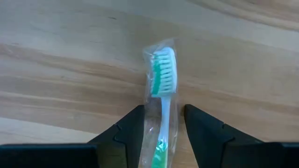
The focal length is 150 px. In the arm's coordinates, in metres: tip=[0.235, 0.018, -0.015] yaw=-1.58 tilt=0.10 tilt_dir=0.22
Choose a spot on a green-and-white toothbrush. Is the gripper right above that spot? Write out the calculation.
Green-and-white toothbrush: at (162, 93)
Going straight down, the gripper lands at: (167, 109)
Gap right in the picture ≈ -0.004 m
Gap up in the picture ≈ 0.014 m
Picture right, in the arm's axes = (cos(yaw), sin(yaw)) = (cos(-1.58), sin(-1.58)) = (-0.009, -1.000)
Picture up, in the arm's axes = (-sin(yaw), cos(yaw)) = (1.000, -0.009)
Move = gap right · picture right + gap up · picture up = -0.004 · (-0.009, -1.000) + 0.014 · (1.000, -0.009) = (0.014, 0.004) m
Goal = tip + move = (0.235, 0.018) + (0.014, 0.004) = (0.249, 0.022) m
Distance to move = √(0.014² + 0.004²) = 0.015 m
Lined up (within 0.02 m)? 0.015 < 0.02, so yes
